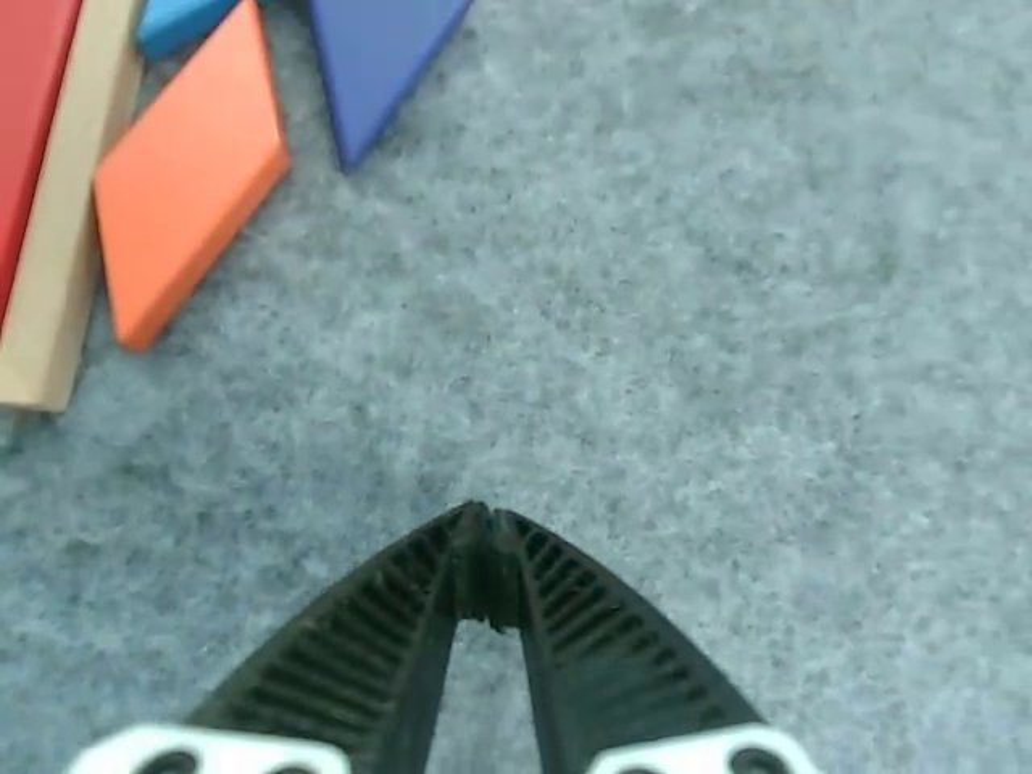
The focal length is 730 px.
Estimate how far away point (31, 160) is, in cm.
13.5
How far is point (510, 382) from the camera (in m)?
0.14
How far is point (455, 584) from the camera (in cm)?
11.1
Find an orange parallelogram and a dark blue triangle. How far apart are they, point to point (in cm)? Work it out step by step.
Orange parallelogram: at (181, 184), depth ≈ 13.7 cm
Dark blue triangle: at (378, 47), depth ≈ 14.5 cm
Gap in the image plane ≈ 4.6 cm
Depth gap = 14.5 - 13.7 = 0.8 cm
Straight-line distance = √(gap in the image plane² + depth gap²) = √(4.6² + 0.8²) = 4.7 cm
